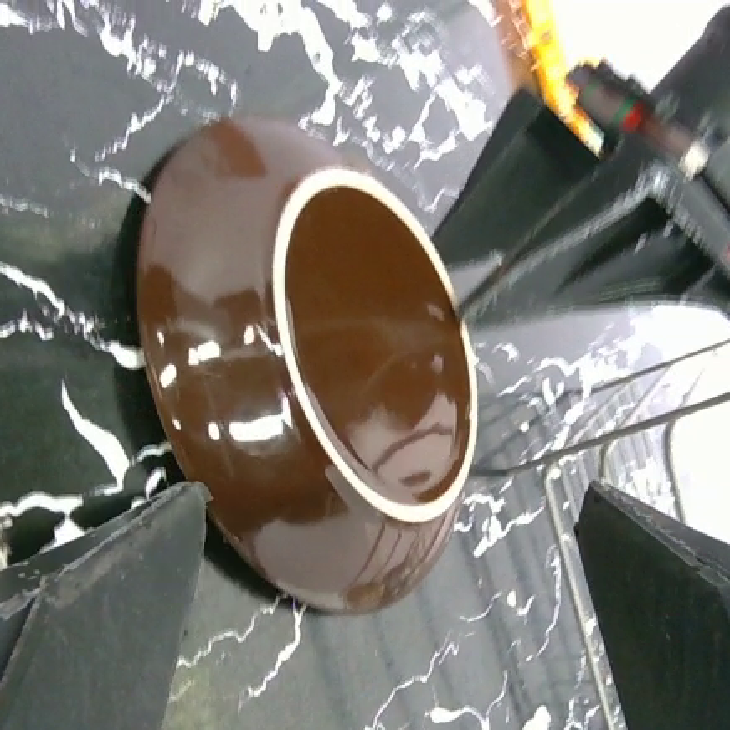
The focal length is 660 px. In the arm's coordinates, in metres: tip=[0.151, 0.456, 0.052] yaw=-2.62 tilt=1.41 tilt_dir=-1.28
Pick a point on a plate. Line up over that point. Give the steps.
Plate: at (389, 503)
Where the gripper would land: (318, 508)
Gap right in the picture ≈ 0.021 m
Gap up in the picture ≈ 0.005 m
Picture right, in the arm's axes = (cos(yaw), sin(yaw)) = (cos(-2.62), sin(-2.62)) = (-0.867, -0.498)
Picture up, in the arm's axes = (-sin(yaw), cos(yaw)) = (0.498, -0.867)
Move = gap right × picture right + gap up × picture up = 0.021 × (-0.867, -0.498) + 0.005 × (0.498, -0.867) = (-0.016, -0.015) m
Goal = tip + move = (0.151, 0.456) + (-0.016, -0.015) = (0.135, 0.441) m
Distance to move = √((-0.016)² + (-0.015)²) = 0.022 m
Lined up to begin with (within 0.02 m)? 0.022 ≥ 0.02, so no
